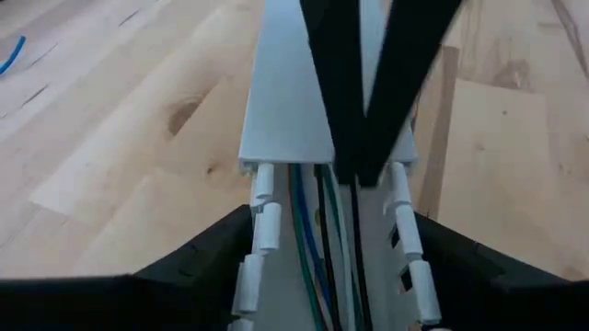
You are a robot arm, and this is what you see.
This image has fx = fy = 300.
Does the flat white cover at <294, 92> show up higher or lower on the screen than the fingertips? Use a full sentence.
The flat white cover at <294, 92> is higher in the photo.
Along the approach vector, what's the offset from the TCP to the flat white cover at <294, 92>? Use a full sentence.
The remaining forward travel before the fingers are even with the flat white cover at <294, 92> is 0.010 m.
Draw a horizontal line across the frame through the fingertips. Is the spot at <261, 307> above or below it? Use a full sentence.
The spot at <261, 307> appears below the fingertips in the frame.
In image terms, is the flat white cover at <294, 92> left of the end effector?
Yes.
